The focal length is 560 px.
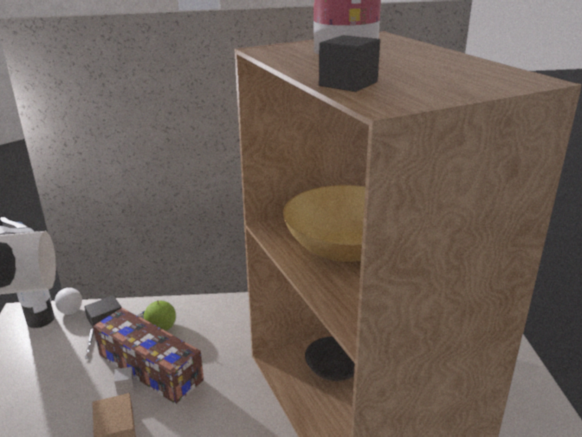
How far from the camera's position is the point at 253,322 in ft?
3.41

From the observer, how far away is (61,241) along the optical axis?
155.4 cm

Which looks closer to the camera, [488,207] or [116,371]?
[488,207]

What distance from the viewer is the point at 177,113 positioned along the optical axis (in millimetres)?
1409

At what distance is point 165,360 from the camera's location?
0.97 m

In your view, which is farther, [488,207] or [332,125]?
[332,125]

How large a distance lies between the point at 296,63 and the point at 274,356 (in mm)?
585

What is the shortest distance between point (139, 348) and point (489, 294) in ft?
2.01

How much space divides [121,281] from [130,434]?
797 millimetres

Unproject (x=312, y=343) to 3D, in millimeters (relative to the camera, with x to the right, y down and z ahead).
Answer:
(40, 235, 1059)

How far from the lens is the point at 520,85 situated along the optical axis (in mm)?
609

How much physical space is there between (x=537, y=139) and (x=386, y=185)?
0.19 metres

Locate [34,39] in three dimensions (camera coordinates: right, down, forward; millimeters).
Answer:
(-607, -423, 1297)

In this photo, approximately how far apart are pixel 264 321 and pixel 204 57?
674 mm

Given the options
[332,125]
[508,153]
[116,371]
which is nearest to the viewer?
[508,153]

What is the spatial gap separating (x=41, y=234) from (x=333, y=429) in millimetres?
550

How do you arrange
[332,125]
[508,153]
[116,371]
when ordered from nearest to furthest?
[508,153]
[332,125]
[116,371]

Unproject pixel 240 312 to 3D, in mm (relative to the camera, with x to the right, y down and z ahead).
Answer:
(-109, 202, 1204)

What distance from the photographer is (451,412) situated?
773 mm

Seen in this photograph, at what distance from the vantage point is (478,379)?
0.77m

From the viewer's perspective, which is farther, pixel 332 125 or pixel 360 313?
pixel 332 125

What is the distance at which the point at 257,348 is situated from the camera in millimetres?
1073

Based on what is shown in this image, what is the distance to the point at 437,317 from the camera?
673 millimetres
